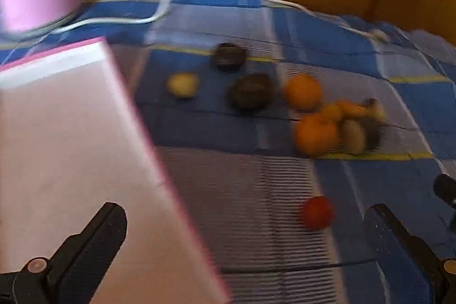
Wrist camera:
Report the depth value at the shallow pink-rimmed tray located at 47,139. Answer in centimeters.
Looks like 20.9 centimeters.

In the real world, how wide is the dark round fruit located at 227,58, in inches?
Best guess: 1.5 inches.

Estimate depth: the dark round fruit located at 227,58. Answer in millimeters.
Around 324 millimeters.

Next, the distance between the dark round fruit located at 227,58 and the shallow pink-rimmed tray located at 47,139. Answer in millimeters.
Straight line: 213 millimeters.

